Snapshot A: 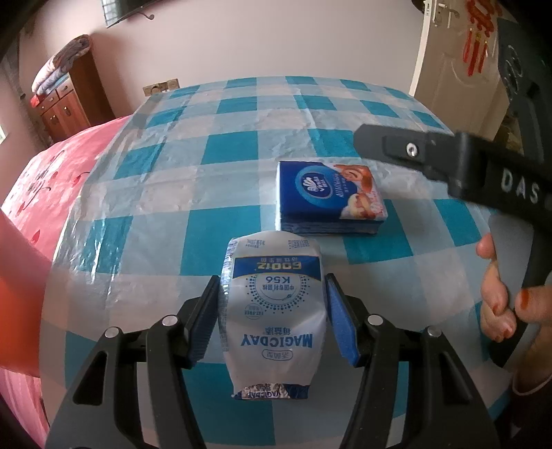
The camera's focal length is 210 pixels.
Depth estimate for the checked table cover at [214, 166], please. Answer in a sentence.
The range from the camera to the checked table cover at [214, 166] is 0.189 m.
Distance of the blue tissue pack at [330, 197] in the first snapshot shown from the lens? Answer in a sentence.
The blue tissue pack at [330, 197] in the first snapshot shown appears at a camera distance of 0.131 m.
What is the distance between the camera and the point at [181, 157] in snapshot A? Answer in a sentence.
The point at [181, 157] in snapshot A sits 0.199 m from the camera.
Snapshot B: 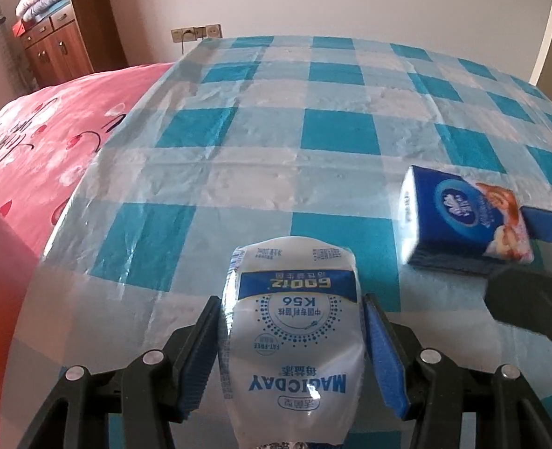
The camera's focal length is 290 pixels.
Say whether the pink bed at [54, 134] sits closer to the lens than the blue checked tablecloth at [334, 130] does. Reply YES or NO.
NO
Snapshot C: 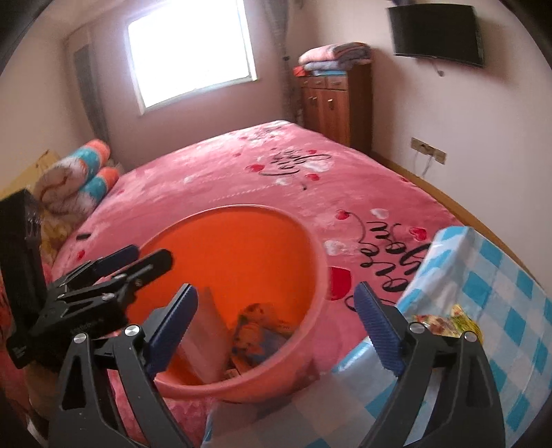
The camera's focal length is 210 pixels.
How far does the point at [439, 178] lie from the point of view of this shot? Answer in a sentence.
Relative to the camera, the point at [439, 178] sits at a depth of 1.218 m.
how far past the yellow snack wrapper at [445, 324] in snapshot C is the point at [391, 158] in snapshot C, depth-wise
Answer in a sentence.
From the viewpoint, the point at [391, 158] in snapshot C is farther than the yellow snack wrapper at [445, 324] in snapshot C by approximately 1.492 m.
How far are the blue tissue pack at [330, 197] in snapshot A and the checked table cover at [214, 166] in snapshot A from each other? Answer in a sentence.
The actual distance between the blue tissue pack at [330, 197] in snapshot A and the checked table cover at [214, 166] in snapshot A is close to 0.115 m.
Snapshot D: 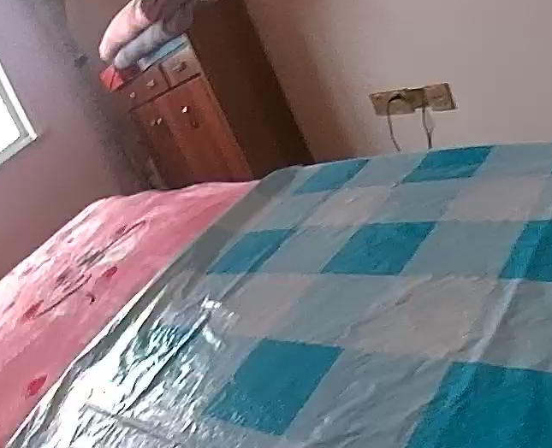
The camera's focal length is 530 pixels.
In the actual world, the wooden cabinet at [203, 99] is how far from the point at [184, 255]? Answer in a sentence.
The point at [184, 255] lies at a distance from the wooden cabinet at [203, 99] of about 1.789 m.
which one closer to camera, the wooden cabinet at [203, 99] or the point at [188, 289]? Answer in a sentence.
Looking at the wooden cabinet at [203, 99] and the point at [188, 289], what sits nearer the lens is the point at [188, 289].
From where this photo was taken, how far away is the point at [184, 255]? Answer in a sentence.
Relative to the camera, the point at [184, 255] sits at a depth of 0.429 m.
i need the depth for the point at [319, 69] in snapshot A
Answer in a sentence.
The distance from the camera to the point at [319, 69] in snapshot A comes out to 1.070 m.
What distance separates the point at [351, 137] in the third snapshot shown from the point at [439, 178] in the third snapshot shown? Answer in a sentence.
The Euclidean distance from the point at [351, 137] in the third snapshot shown to the point at [439, 178] in the third snapshot shown measures 0.869 m.
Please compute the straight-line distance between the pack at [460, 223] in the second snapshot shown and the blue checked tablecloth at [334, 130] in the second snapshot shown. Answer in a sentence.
The distance of the pack at [460, 223] in the second snapshot shown from the blue checked tablecloth at [334, 130] in the second snapshot shown is about 0.120 m.
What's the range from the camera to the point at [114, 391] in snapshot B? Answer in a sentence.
The distance from the camera to the point at [114, 391] in snapshot B comes out to 0.065 m.
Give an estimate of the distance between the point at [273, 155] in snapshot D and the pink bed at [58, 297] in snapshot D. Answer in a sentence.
A straight line from the point at [273, 155] in snapshot D to the pink bed at [58, 297] in snapshot D would be 1.358 m long.
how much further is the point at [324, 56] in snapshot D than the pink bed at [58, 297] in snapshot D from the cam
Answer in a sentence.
Taking the pink bed at [58, 297] in snapshot D as the reference, the point at [324, 56] in snapshot D is farther away by 0.916 m.
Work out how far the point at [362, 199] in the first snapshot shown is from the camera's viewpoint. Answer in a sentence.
The distance from the camera to the point at [362, 199] in the first snapshot shown is 0.130 m.
